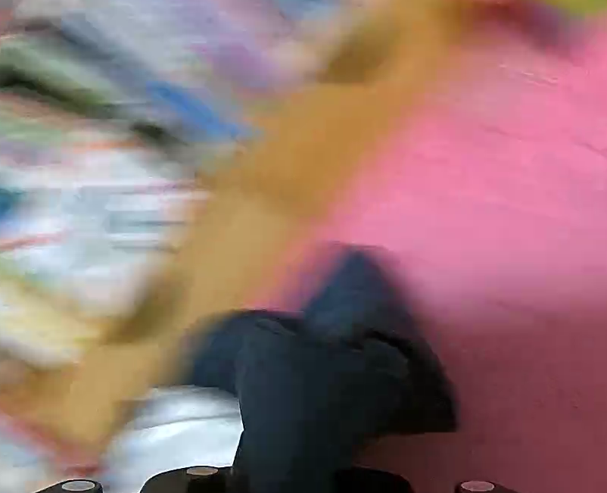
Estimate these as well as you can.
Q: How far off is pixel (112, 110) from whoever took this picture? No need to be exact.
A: roughly 418 mm
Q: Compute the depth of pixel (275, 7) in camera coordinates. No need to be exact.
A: roughly 394 mm
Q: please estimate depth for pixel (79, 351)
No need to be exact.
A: roughly 436 mm
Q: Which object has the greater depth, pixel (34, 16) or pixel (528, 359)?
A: pixel (34, 16)
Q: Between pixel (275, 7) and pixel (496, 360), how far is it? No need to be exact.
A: roughly 303 mm
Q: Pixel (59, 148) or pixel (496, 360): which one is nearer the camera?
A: pixel (496, 360)
